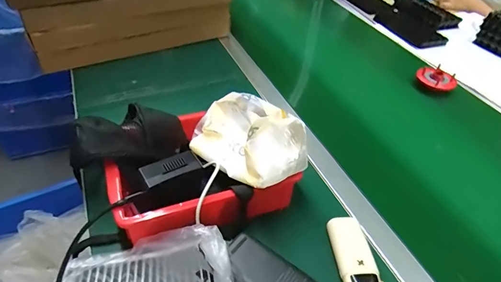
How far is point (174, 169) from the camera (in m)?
0.424
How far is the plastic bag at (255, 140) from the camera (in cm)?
47.8
